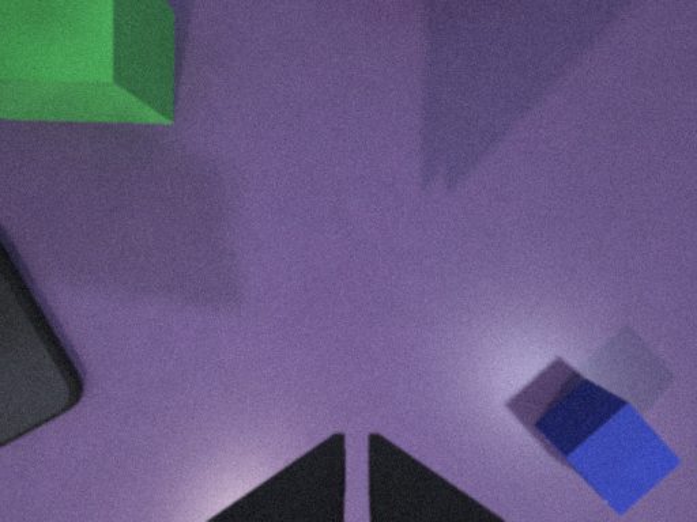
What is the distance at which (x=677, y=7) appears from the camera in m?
0.189

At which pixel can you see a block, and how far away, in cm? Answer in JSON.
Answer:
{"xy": [87, 60], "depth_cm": 13.9}

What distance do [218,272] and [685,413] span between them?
7.94 inches

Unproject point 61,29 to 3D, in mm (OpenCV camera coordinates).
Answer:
(-84, -68, 138)

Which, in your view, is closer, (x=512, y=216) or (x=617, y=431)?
(x=617, y=431)

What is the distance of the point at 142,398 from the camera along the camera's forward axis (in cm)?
19.3

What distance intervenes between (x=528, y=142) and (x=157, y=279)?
16.1 cm

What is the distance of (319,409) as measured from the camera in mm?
194

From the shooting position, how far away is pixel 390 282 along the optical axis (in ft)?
0.630

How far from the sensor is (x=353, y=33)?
7.39 inches

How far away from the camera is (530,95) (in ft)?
0.622

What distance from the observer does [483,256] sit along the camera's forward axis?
0.630 ft

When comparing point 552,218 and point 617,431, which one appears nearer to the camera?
point 617,431

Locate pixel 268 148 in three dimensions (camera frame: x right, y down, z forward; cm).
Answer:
(-3.2, -4.5, 18.9)

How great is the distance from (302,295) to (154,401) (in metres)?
0.075

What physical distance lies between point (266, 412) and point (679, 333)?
0.570 feet

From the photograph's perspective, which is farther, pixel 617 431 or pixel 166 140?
pixel 166 140

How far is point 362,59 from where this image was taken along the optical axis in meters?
0.188
